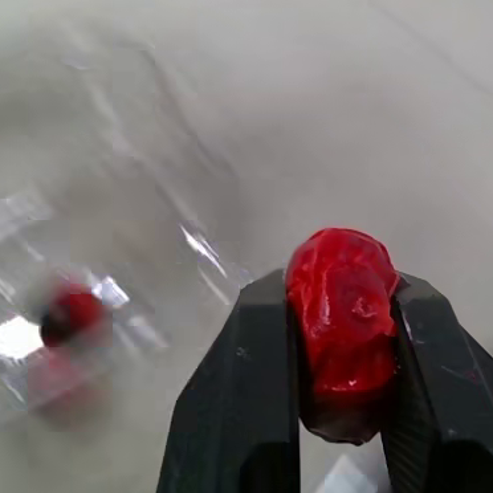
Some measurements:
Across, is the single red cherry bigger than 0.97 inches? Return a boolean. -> false
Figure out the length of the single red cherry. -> 1.3 inches
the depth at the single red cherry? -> 2.9 inches
